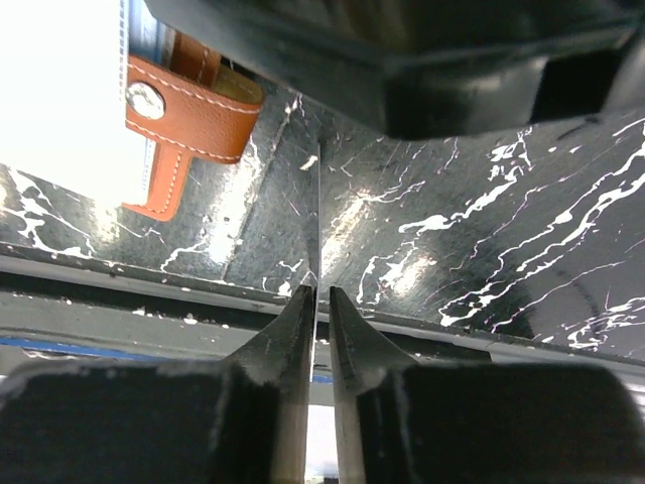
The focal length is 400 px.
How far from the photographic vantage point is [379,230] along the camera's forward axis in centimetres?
17.4

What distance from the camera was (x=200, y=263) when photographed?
0.19m

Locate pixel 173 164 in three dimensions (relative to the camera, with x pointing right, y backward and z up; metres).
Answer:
(-0.047, -0.121, 0.025)

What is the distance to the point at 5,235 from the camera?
0.17 meters

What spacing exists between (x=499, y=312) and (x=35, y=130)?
0.24 meters

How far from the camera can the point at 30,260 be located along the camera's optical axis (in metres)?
0.21

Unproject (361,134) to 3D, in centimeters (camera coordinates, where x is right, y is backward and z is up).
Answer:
(1.2, -13.4, 3.8)

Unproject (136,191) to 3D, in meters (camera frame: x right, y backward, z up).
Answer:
(-0.061, -0.126, 0.018)

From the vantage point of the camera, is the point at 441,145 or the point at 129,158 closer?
the point at 129,158

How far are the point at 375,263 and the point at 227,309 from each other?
0.10 meters

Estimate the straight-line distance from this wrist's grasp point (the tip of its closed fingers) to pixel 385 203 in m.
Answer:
0.05

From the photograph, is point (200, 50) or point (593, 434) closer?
point (593, 434)

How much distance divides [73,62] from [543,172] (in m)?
0.15

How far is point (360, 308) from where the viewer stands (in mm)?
228

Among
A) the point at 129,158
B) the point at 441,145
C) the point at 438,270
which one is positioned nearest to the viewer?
the point at 129,158

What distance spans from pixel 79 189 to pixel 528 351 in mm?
299

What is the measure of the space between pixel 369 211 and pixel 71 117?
107 millimetres

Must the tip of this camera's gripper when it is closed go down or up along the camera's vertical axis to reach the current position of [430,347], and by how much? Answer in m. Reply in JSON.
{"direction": "down", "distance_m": 0.053}

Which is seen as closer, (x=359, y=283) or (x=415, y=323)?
(x=359, y=283)

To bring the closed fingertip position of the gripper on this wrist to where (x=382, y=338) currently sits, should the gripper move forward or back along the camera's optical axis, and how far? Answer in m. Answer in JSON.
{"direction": "back", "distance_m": 0.053}

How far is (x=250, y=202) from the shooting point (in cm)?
15.8

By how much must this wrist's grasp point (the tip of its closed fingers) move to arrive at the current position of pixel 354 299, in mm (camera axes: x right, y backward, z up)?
(17, -72, -11)

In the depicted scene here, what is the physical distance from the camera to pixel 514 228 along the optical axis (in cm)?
17.6

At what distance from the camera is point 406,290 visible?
215mm

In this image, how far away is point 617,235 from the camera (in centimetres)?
18.3

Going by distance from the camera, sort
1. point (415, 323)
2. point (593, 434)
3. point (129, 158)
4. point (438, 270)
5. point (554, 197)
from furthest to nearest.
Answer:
point (415, 323), point (438, 270), point (554, 197), point (129, 158), point (593, 434)

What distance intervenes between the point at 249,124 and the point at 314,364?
21.7cm
